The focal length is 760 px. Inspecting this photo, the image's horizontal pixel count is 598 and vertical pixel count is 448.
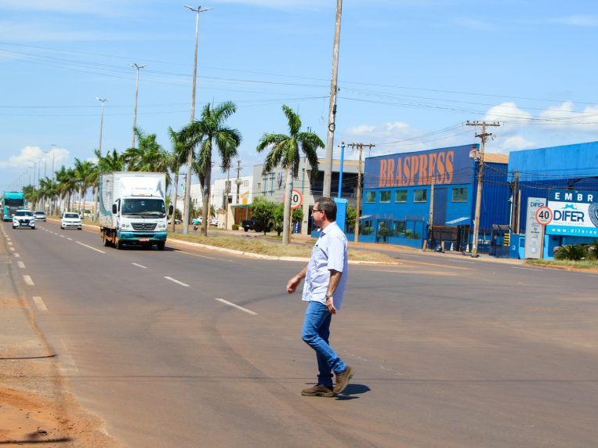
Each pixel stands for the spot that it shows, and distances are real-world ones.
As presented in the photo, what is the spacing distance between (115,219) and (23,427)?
94.7ft

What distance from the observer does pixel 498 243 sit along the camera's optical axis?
209 feet

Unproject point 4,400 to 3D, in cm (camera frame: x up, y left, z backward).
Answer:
(-153, 254, -647)

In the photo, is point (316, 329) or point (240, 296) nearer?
point (316, 329)

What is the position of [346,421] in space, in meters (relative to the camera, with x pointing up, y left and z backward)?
(-1.66, -0.40, -6.38)

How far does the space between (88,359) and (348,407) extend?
10.9ft

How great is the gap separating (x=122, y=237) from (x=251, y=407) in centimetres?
2753

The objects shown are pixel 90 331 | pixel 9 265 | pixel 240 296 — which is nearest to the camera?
pixel 90 331

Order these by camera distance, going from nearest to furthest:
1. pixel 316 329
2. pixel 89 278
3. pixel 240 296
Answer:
1. pixel 316 329
2. pixel 240 296
3. pixel 89 278

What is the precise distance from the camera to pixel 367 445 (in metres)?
5.70

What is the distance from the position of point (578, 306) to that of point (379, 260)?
1659 cm

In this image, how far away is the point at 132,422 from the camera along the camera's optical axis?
604 cm

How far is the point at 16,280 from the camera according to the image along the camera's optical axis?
17915mm

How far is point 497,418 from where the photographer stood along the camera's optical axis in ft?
22.0

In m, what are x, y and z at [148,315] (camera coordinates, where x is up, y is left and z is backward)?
(-1.53, 2.52, -12.65)

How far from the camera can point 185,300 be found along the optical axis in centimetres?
1497

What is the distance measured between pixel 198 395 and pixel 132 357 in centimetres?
205

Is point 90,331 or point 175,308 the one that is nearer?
point 90,331

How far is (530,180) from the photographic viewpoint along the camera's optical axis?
63554 mm

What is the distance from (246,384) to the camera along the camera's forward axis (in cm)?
761

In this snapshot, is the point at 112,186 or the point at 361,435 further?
the point at 112,186

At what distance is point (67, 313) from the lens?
1249 cm

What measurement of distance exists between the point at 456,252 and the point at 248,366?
56.1 m
